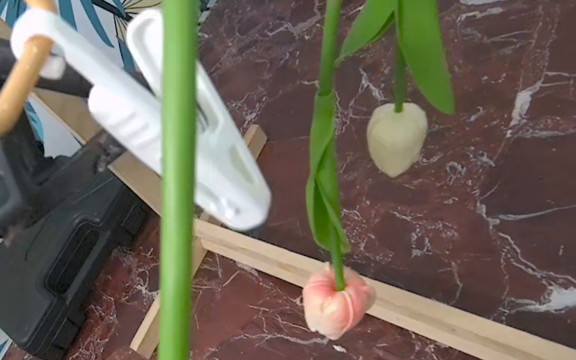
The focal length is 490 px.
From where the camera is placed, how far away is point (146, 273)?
556 mm

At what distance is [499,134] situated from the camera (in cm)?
48.0

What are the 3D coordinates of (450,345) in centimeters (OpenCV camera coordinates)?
(11.2, 11.4, 38.3)

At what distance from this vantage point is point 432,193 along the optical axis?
0.472 meters

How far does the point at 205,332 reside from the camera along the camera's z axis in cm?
47.8

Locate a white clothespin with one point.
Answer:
(220, 169)

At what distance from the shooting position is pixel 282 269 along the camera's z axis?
452mm

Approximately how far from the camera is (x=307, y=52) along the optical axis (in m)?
0.647

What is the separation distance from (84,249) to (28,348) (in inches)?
5.10

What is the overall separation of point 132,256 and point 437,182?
1.118ft

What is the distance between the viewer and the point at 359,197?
19.68 inches

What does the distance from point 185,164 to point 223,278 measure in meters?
0.454

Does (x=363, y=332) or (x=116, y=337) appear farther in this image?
(x=116, y=337)

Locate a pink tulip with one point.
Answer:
(337,300)

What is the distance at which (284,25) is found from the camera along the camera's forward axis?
69.8 cm

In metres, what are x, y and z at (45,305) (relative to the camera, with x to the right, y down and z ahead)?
(-0.278, 0.132, 0.508)

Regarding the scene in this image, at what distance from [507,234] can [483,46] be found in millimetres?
190

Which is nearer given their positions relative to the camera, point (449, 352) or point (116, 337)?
point (449, 352)

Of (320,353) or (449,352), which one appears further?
(320,353)

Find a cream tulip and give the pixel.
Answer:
(397, 135)
